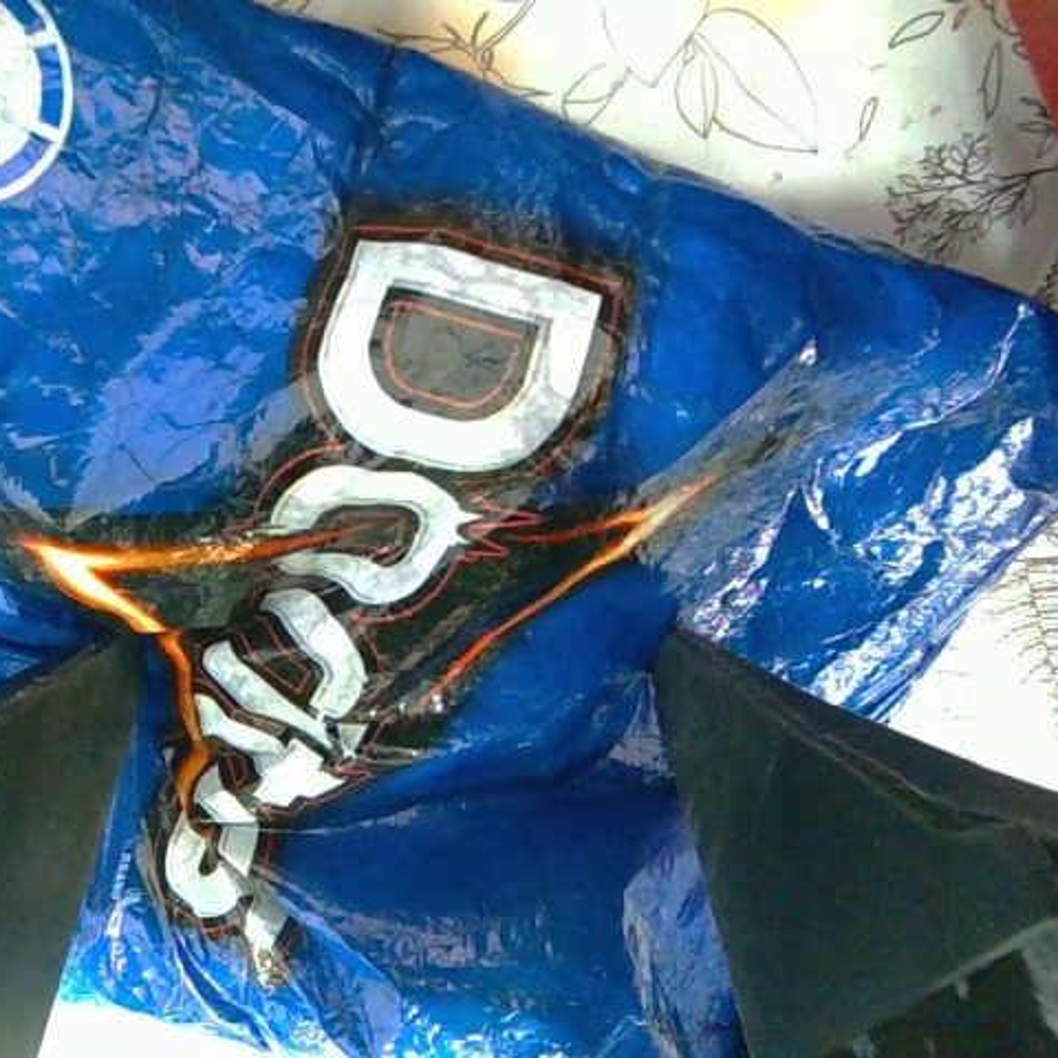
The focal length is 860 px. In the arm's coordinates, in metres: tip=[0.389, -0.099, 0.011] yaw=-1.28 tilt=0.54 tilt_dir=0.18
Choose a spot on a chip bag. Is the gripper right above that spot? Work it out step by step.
Chip bag: at (320, 373)
Spot straight below the gripper: (395, 648)
Offset right in the picture ≈ -0.011 m
Offset up in the picture ≈ 0.051 m
Picture right, in the arm's axes = (cos(yaw), sin(yaw)) = (cos(-1.28), sin(-1.28)) = (0.287, -0.958)
Picture up, in the arm's axes = (-sin(yaw), cos(yaw)) = (0.958, 0.287)
Move = offset right * picture right + offset up * picture up = -0.011 * (0.287, -0.958) + 0.051 * (0.958, 0.287) = (0.046, 0.025) m
Goal = tip + move = (0.389, -0.099) + (0.046, 0.025) = (0.435, -0.074) m
Distance to move = sqrt(0.046^2 + 0.025^2) = 0.052 m
Lined up (within 0.02 m)? 0.052 >= 0.02, so no
